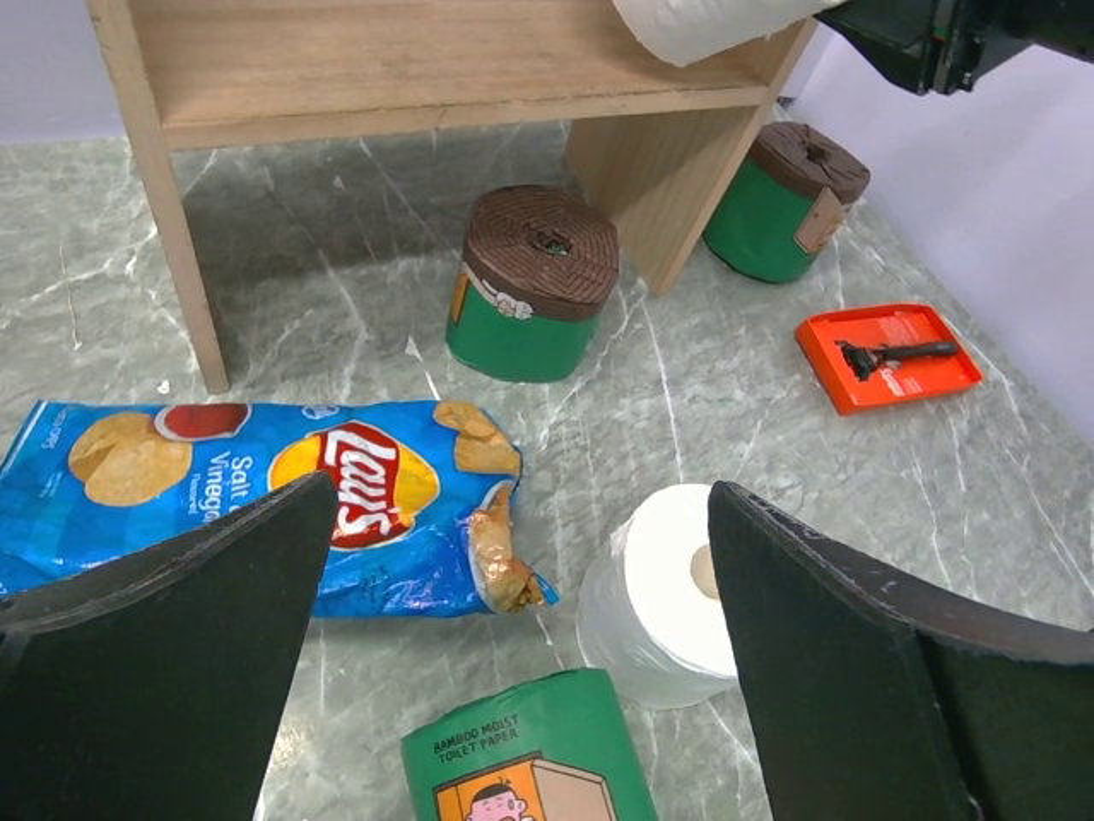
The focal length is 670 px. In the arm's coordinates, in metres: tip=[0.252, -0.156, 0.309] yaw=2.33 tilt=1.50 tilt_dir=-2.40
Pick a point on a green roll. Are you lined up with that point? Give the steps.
Green roll: at (541, 751)
Where the gripper would land if it went straight down: (409, 732)
Error right in the image ≈ 0.052 m
Error up in the image ≈ -0.023 m
Image right, in the arm's axes = (cos(yaw), sin(yaw)) = (cos(2.33), sin(2.33)) = (-0.688, 0.725)
Image up, in the arm's axes = (-sin(yaw), cos(yaw)) = (-0.725, -0.688)
Move = error right × image right + error up × image up = 0.052 × (-0.688, 0.725) + (-0.023) × (-0.725, -0.688) = (-0.019, 0.054) m
Goal = tip + move = (0.252, -0.156) + (-0.019, 0.054) = (0.233, -0.102) m
Distance to move = √((-0.019)² + 0.054²) = 0.057 m
Lined up (within 0.02 m)? 0.057 ≥ 0.02, so no
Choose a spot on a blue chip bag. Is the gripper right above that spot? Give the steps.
Blue chip bag: at (99, 483)
Where the gripper would land if it went straight down: (409, 732)
Error right in the image ≈ -0.195 m
Error up in the image ≈ 0.113 m
Image right, in the arm's axes = (cos(yaw), sin(yaw)) = (cos(2.33), sin(2.33)) = (-0.688, 0.725)
Image up, in the arm's axes = (-sin(yaw), cos(yaw)) = (-0.725, -0.688)
Move = error right × image right + error up × image up = -0.195 × (-0.688, 0.725) + 0.113 × (-0.725, -0.688) = (0.052, -0.219) m
Goal = tip + move = (0.252, -0.156) + (0.052, -0.219) = (0.304, -0.375) m
Distance to move = √(0.052² + (-0.219)²) = 0.225 m
Lined up (within 0.02 m)? 0.225 ≥ 0.02, so no
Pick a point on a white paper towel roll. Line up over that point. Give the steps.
White paper towel roll: at (681, 33)
Where the gripper would land if it went straight down: (409, 732)
Error right in the image ≈ 0.089 m
Error up in the image ≈ 0.323 m
Image right, in the arm's axes = (cos(yaw), sin(yaw)) = (cos(2.33), sin(2.33)) = (-0.688, 0.725)
Image up, in the arm's axes = (-sin(yaw), cos(yaw)) = (-0.725, -0.688)
Move = error right × image right + error up × image up = 0.089 × (-0.688, 0.725) + 0.323 × (-0.725, -0.688) = (-0.295, -0.158) m
Goal = tip + move = (0.252, -0.156) + (-0.295, -0.158) = (-0.043, -0.314) m
Distance to move = √((-0.295)² + (-0.158)²) = 0.335 m
Lined up already (within 0.02 m)? 0.335 ≥ 0.02, so no
